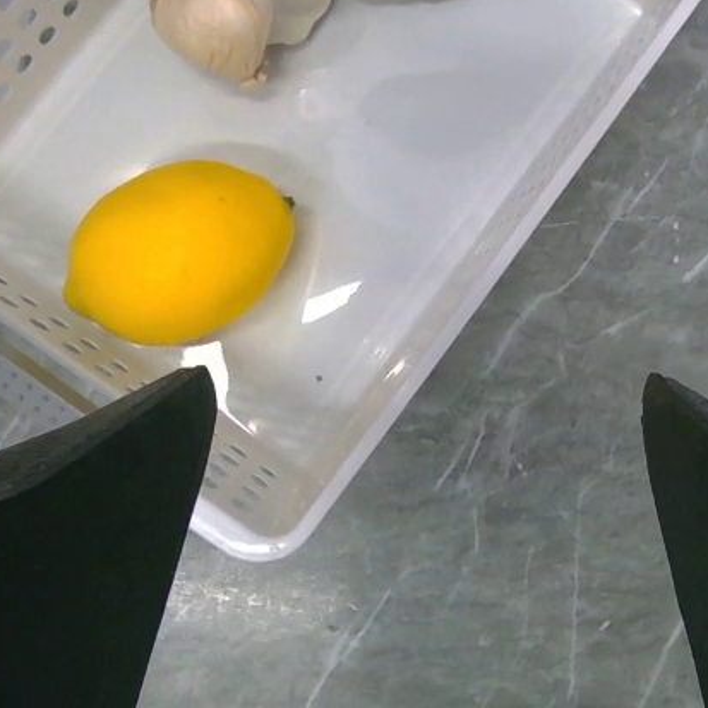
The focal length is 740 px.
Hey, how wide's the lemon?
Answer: 6.9 cm
